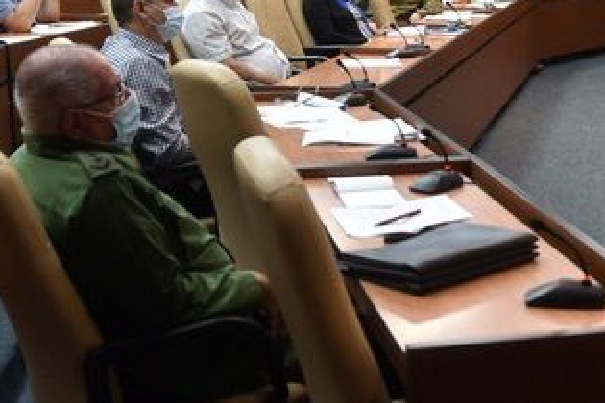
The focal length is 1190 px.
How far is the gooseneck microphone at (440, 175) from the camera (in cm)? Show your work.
Edges: (427, 128), (427, 195)
Actual size across the line of sight ≈ 14.8 cm
Apparent size = 195 - 128 = 67 px
Depth = focal length * actual size / apparent size = 1190 * 14.8 / 67 = 262.9 cm
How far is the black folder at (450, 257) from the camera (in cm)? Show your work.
Edges: (361, 279), (530, 231)
Actual size across the line of sight ≈ 30.2 cm
Apparent size = sqrt((530 - 361)^2 + (279 - 231)^2) = 176 px
Depth = focal length * actual size / apparent size = 1190 * 30.2 / 176 = 204.2 cm
